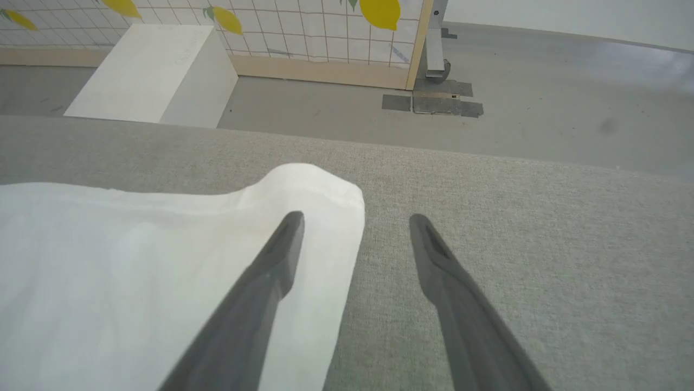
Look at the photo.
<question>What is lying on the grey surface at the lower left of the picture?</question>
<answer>A piece of white fabric</answer>
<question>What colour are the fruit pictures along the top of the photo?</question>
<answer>The fruit pictures are yellow.</answer>
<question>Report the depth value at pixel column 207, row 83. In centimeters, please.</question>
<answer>~61.7 cm</answer>
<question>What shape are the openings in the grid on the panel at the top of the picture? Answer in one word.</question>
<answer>Rectangular</answer>
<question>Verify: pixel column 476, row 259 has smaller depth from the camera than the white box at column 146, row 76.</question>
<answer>Yes</answer>
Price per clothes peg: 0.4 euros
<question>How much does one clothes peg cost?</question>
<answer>One clothes peg costs 0.4 euros.</answer>
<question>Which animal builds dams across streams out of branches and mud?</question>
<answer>A beaver</answer>
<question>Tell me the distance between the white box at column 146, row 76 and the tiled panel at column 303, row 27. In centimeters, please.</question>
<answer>~34.9 cm</answer>
